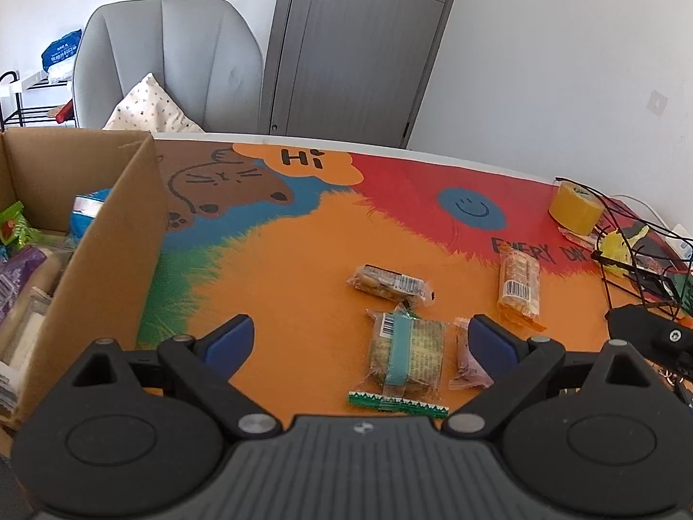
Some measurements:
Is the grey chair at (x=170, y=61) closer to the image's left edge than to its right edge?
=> yes
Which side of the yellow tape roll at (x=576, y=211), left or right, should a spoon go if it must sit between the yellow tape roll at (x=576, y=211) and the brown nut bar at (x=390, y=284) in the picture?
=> left
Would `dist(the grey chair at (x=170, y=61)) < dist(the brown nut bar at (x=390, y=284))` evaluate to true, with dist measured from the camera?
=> no
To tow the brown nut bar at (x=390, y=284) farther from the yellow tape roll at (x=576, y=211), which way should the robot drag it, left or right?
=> left
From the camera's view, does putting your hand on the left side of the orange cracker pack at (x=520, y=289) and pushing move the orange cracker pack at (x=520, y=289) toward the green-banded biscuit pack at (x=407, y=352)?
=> no
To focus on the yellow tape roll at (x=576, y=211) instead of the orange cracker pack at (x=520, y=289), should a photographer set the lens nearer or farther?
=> farther
